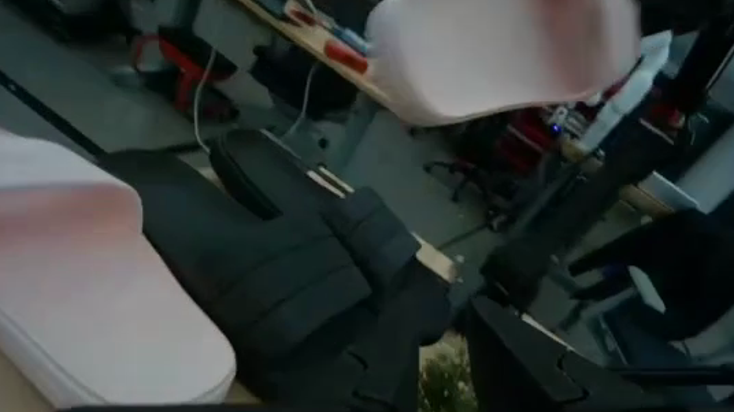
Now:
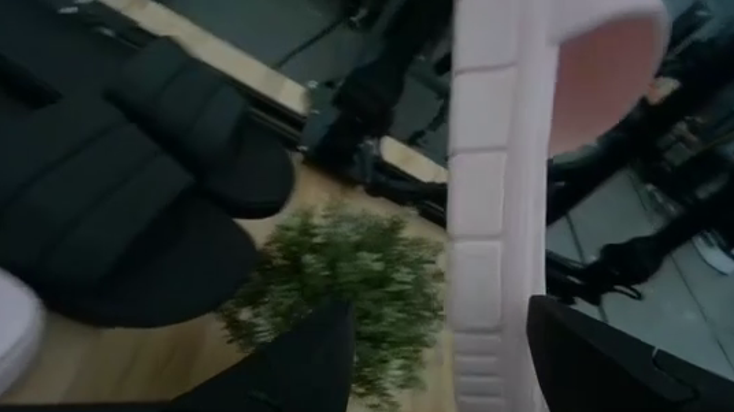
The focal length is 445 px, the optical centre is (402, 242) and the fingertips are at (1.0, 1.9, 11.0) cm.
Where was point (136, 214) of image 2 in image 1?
[324, 306]
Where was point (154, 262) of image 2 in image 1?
[324, 355]
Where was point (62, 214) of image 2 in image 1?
[272, 292]
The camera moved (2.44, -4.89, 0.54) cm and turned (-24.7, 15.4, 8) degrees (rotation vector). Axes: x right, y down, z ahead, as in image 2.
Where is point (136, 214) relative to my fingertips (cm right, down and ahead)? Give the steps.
Match in image 1: (324, 306)
Lens distortion: small
Corrected for the turn = (324, 306) rotated by (24.7, -15.4, -8) degrees = (182, 128)
Disparity in y = 128 - 214 = -86 px
Pixels from centre = 128 - 242 = -114 px
Depth = (focal length * move down - pixels from centre * move ahead) / disparity = (445 * (-4.89) - (-114) * 0.54) / (-86) = (-2176.05 - (-61.56)) / (-86) = -2114.49 / (-86) = 24.6 cm
Right of the camera: about -14.9 cm
Down from the camera: about -1.6 cm
From the fingertips = (right, down, depth) - fingertips = (-14.9, -1.6, 24.6) - (1.0, 1.9, 11.0) = (-15.9, -3.5, 13.6) cm
Between the fingers? no
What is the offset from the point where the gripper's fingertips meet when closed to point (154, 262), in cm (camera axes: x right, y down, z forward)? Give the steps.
Match in image 1: (324, 355)
Lens distortion: small
Corrected for the turn = (324, 355) rotated by (24.7, -15.4, -8) degrees = (197, 180)
Disparity in y = 180 - 262 = -82 px
Pixels from centre = 180 - 242 = -62 px
Depth = (focal length * move down - pixels from centre * move ahead) / disparity = (445 * (-4.89) - (-62) * 0.54) / (-82) = (-2176.05 - (-33.48)) / (-82) = -2142.57 / (-82) = 26.1 cm
Right of the camera: about -14.7 cm
Down from the camera: about 1.2 cm
From the fingertips = (right, down, depth) - fingertips = (-14.7, 1.2, 26.1) - (1.0, 1.9, 11.0) = (-15.7, -0.7, 15.1) cm
Between the fingers? no
